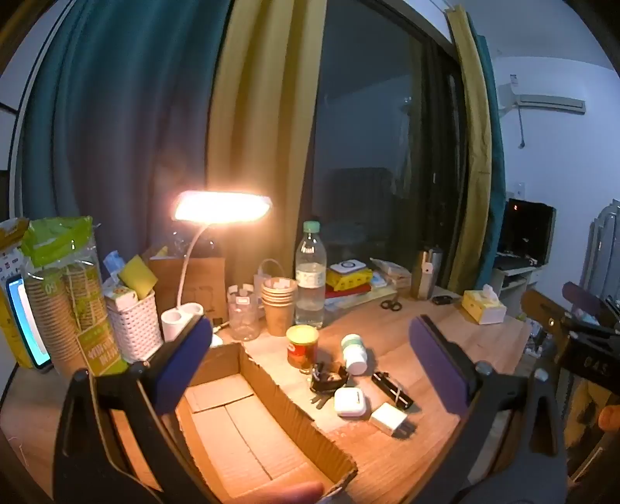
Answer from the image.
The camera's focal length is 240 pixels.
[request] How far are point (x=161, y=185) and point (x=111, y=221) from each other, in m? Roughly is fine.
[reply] 0.16 m
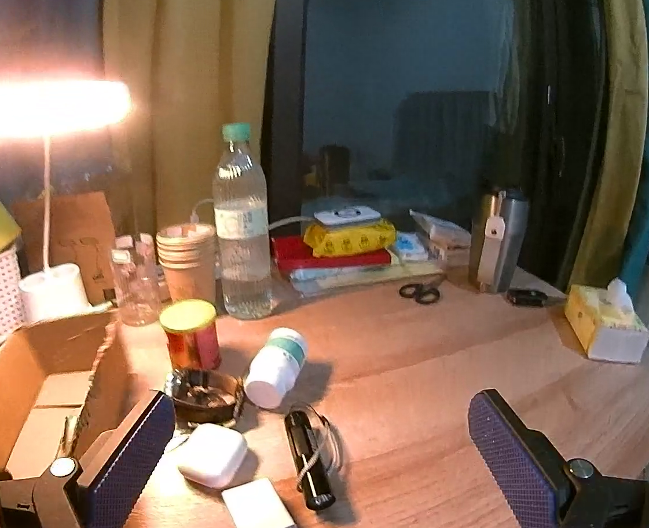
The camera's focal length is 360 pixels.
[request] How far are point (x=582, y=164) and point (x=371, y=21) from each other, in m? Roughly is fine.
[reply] 0.76 m
